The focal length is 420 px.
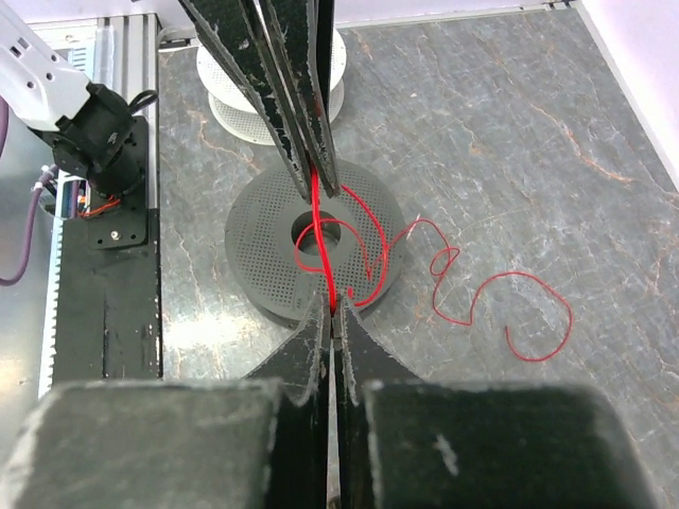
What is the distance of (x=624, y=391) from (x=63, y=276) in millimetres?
670

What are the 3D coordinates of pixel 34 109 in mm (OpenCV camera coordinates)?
(-279, -134, 378)

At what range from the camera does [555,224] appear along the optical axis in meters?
0.547

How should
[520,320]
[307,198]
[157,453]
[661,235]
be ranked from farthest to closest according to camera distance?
[661,235] → [520,320] → [307,198] → [157,453]

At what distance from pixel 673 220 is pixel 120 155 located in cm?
71.7

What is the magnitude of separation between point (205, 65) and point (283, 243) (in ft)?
0.923

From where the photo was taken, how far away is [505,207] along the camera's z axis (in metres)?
0.553

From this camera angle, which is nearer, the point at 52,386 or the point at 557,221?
the point at 52,386

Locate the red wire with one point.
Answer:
[471, 311]

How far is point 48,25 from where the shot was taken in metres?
0.637

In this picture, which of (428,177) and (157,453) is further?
(428,177)

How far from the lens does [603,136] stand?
1.983ft

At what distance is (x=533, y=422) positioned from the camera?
32 mm

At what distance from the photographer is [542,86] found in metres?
0.638

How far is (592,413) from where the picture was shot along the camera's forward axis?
0.106ft

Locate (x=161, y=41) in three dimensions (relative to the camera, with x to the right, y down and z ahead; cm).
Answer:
(-28.2, -34.2, 65.8)

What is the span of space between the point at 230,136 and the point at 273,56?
0.506 m

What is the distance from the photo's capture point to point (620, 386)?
0.470m
